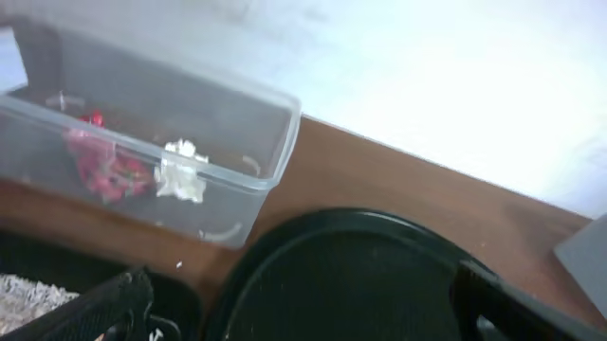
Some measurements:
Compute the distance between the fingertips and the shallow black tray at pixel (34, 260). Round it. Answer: 0.24 meters
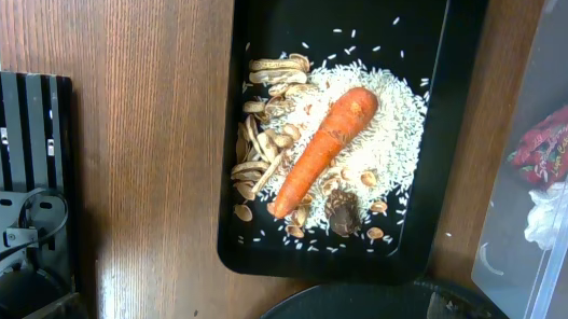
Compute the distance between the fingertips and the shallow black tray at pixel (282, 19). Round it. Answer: 0.27 meters
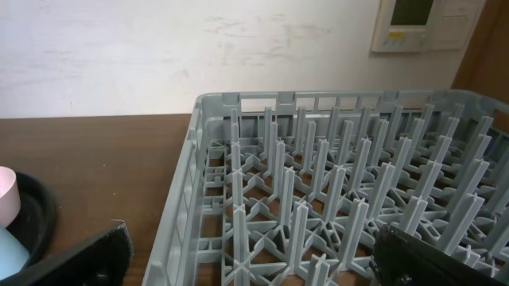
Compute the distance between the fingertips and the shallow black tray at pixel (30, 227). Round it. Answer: 0.34 meters
